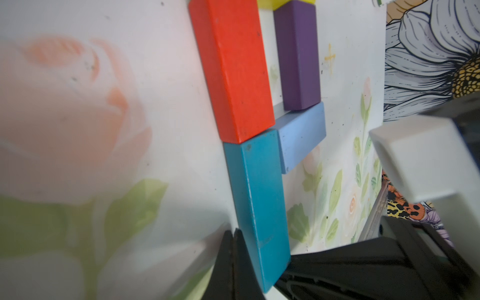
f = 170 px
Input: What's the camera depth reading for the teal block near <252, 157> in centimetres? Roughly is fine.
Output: I'd say 8 centimeters.
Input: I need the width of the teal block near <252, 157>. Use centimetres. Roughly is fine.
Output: My estimate is 3 centimeters.
